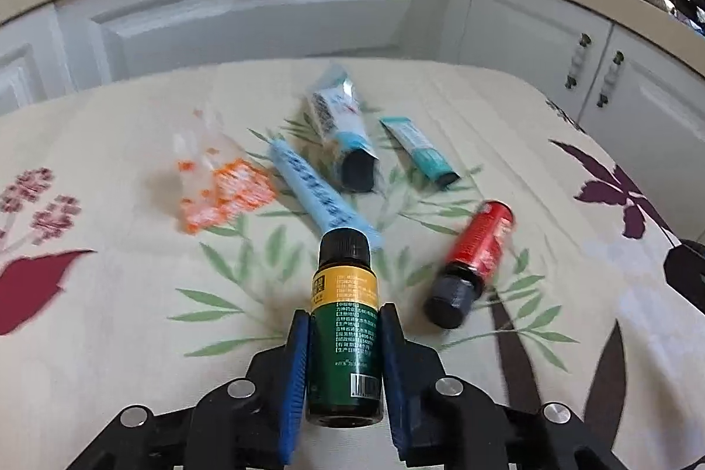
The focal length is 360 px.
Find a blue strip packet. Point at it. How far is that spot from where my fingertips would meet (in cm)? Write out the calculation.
Where the fingertips would meet: at (342, 324), depth ≈ 13.1 cm
Blue strip packet: at (322, 196), depth ≈ 18.3 cm
Ahead = object depth - fingertip depth = 18.3 - 13.1 = 5.2 cm
Right of the fingertips ≈ -1.1 cm
Down from the fingertips ≈ -5.3 cm
Straight-line distance = √(ahead² + right² + down²) = √(5.2² + (-1.1)² + (-5.3)²) = 7.5 cm
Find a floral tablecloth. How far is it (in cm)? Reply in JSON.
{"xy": [76, 365], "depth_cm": 11.6}
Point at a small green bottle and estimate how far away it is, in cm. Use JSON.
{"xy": [346, 336], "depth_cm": 10.4}
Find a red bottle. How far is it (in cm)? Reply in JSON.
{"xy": [468, 266], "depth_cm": 14.4}
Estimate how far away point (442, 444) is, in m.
0.063
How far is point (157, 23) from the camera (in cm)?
44.2
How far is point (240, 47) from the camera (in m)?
0.553
